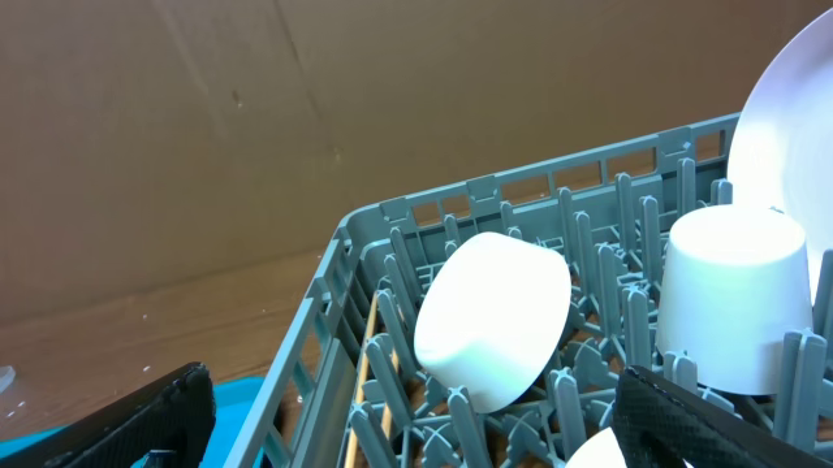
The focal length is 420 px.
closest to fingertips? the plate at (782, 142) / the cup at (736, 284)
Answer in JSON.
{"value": "cup"}

